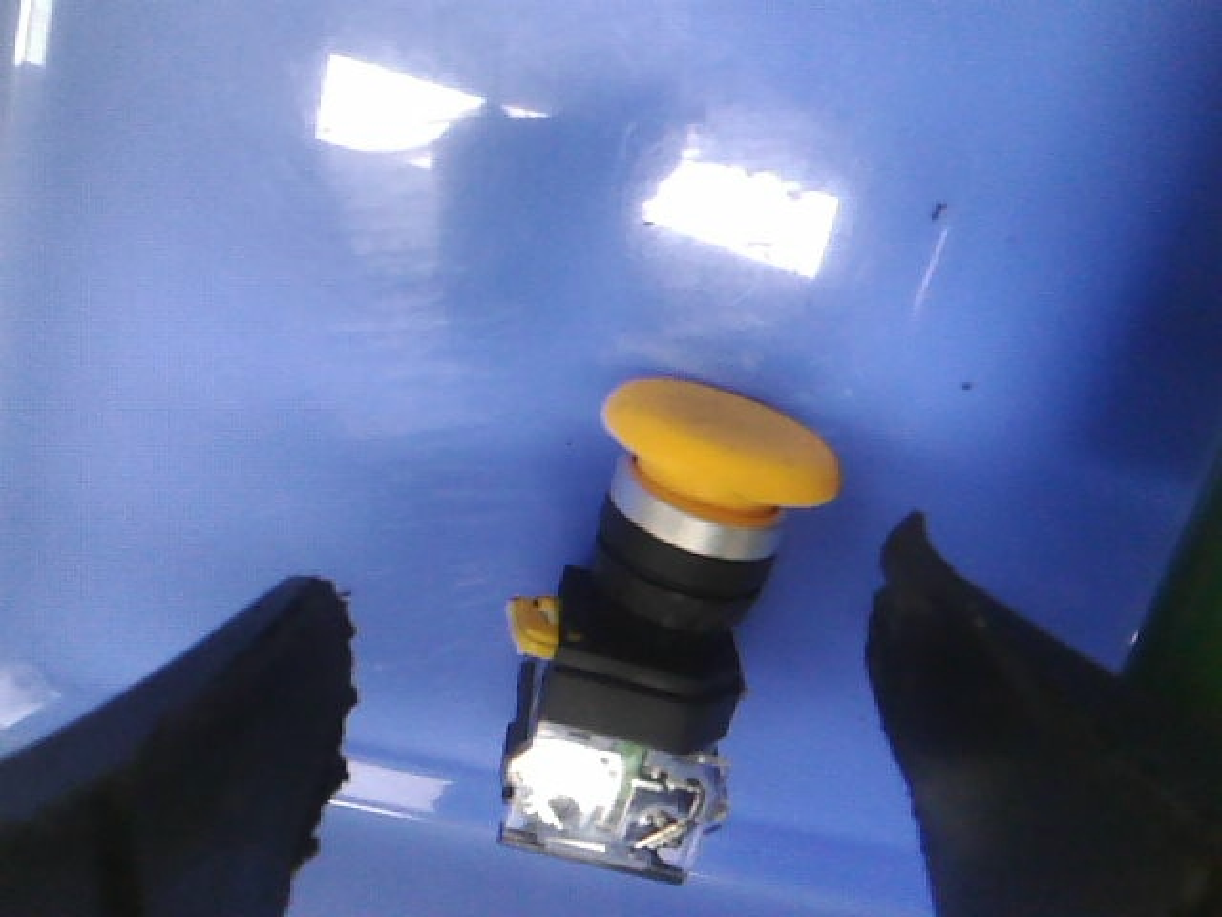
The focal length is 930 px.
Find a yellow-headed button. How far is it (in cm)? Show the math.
Pixel: (711, 447)
Opposite edges: (603, 415), (837, 493)
Span in pixels = sqrt((837 - 603)^2 + (493 - 415)^2) = 247 px
Physical span ≈ 3.7 cm
Depth = focal length * physical span / span in pixels = 930 * 3.7 / 247 = 13.9 cm
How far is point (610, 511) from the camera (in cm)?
15.0
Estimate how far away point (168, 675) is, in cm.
8.8
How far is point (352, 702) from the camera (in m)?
0.119
